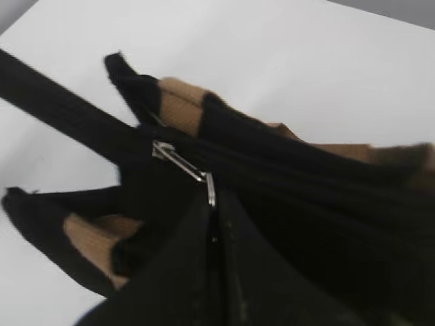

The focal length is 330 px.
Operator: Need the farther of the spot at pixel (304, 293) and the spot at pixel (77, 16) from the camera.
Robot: The spot at pixel (77, 16), I'd say.
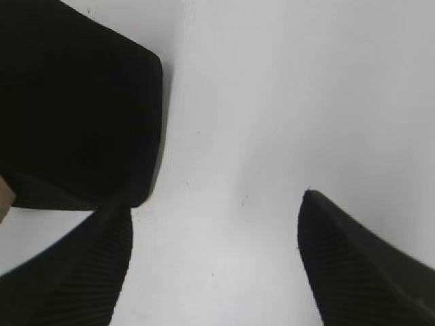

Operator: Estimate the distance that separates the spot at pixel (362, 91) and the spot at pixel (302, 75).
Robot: ~0.056 metres
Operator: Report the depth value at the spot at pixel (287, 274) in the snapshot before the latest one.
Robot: The spot at pixel (287, 274) in the snapshot before the latest one sits about 0.071 metres away.
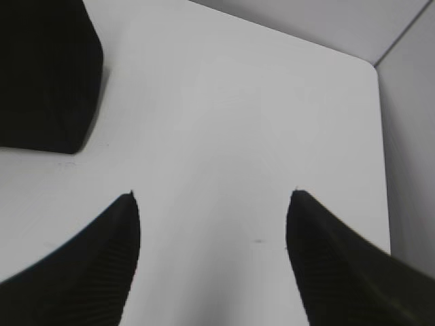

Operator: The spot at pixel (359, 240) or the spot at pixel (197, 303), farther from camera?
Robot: The spot at pixel (197, 303), I'd say.
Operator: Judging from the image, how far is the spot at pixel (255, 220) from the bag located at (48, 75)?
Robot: Around 0.282 metres.
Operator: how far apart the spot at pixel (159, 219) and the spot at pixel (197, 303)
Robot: Around 0.103 metres.
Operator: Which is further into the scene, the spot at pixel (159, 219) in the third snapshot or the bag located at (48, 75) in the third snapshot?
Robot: I'd go with the spot at pixel (159, 219) in the third snapshot.
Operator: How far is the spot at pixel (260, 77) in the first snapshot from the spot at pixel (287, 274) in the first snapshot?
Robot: Around 0.330 metres.
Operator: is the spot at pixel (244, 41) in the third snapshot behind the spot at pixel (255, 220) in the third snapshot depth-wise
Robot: Yes
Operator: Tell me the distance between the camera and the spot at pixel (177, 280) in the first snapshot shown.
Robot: It's roughly 0.069 metres from the lens.
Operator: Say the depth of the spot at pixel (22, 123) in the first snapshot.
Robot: The depth is 0.456 metres.
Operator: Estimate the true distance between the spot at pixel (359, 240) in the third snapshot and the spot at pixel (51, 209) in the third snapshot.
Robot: That's roughly 0.373 metres.
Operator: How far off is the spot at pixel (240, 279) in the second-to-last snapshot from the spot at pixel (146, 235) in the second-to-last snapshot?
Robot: Looks like 0.101 metres.
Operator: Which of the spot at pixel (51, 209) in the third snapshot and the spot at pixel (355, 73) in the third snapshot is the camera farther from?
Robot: The spot at pixel (355, 73) in the third snapshot.
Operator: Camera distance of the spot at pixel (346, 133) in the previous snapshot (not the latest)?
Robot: Close to 0.305 metres.
